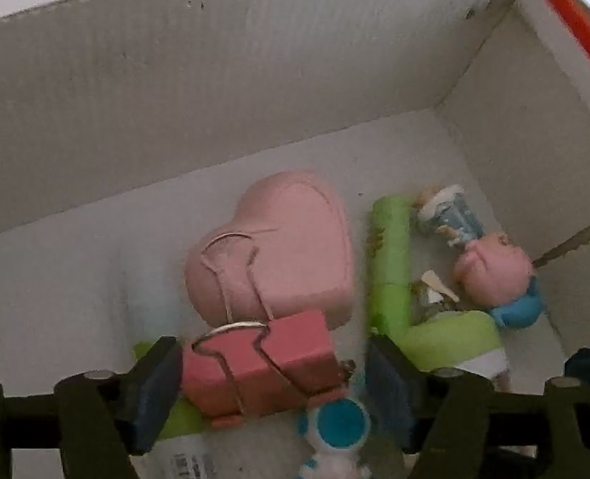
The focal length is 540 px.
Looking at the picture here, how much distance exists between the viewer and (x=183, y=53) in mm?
151

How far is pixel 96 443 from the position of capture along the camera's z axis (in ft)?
0.24

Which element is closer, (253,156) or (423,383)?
(423,383)

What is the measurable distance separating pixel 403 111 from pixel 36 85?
170 mm

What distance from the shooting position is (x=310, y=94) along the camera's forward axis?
0.665 feet

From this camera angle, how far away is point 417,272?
0.666 feet

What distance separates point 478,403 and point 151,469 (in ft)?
0.38

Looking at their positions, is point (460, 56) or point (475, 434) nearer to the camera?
point (475, 434)

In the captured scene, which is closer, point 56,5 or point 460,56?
point 56,5

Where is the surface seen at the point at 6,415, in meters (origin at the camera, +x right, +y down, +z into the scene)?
(-0.051, 0.032, 0.081)

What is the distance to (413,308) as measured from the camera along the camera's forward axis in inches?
7.58

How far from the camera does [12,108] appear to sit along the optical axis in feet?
0.44

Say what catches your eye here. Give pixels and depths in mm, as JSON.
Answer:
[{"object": "green tube", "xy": [387, 259], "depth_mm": 197}, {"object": "blue-and-white toy", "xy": [338, 445], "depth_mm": 159}, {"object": "pink binder clip", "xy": [263, 366], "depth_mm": 144}, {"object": "pink heart-shaped case", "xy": [281, 252], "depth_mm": 175}, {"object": "white cardboard box", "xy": [109, 80], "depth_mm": 146}, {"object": "pink-and-blue figurine", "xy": [494, 276], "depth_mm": 189}]

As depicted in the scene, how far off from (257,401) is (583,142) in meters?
0.14

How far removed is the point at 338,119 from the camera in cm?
22.8

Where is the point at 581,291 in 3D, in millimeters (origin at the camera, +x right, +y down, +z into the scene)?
(116, 22, 194)

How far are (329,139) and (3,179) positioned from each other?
5.42 inches

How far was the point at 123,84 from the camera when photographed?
0.15 metres
